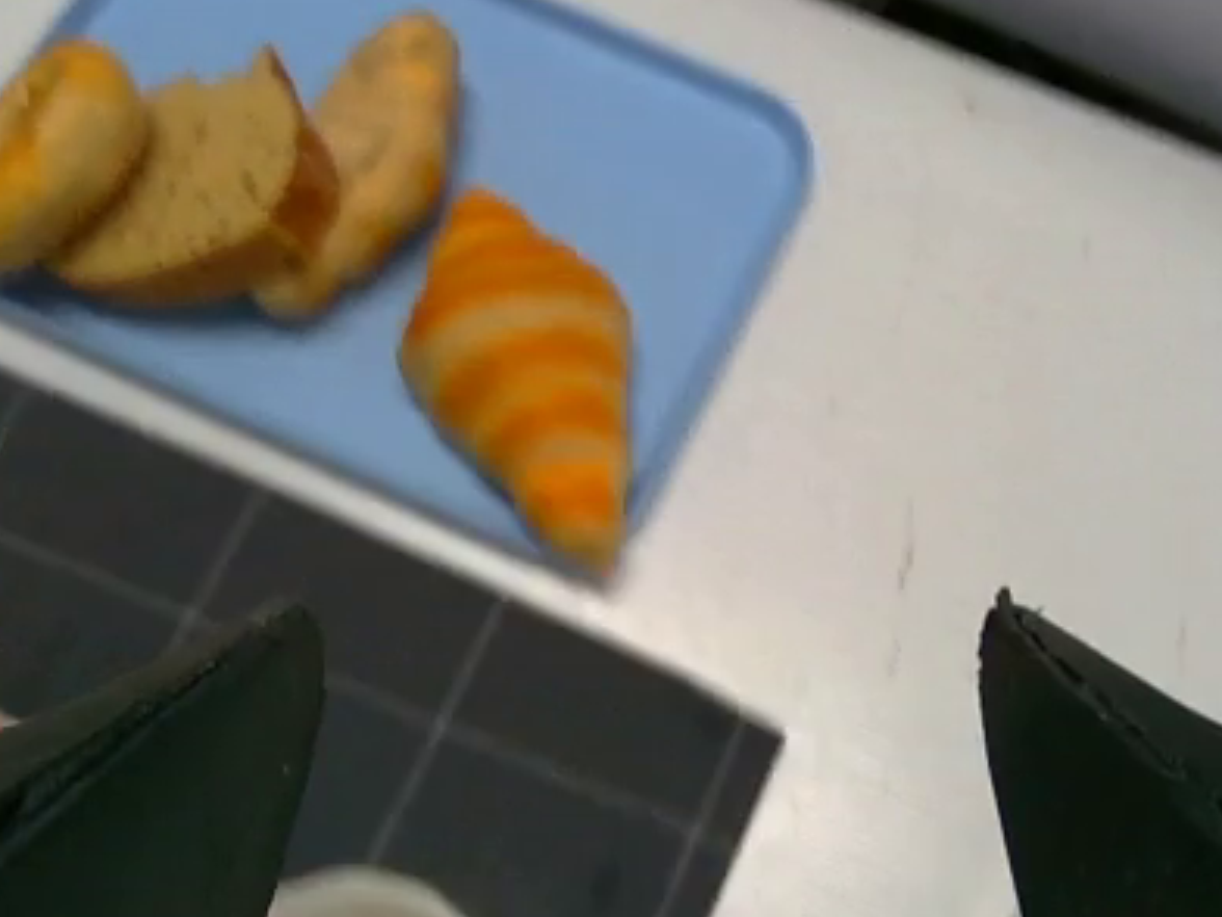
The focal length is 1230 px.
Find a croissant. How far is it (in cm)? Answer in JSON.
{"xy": [519, 338], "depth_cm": 40.5}
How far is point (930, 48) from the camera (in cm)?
51.2
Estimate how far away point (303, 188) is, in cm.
41.3
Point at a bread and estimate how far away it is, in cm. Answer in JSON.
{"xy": [60, 135], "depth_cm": 40.2}
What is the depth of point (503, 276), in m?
0.414
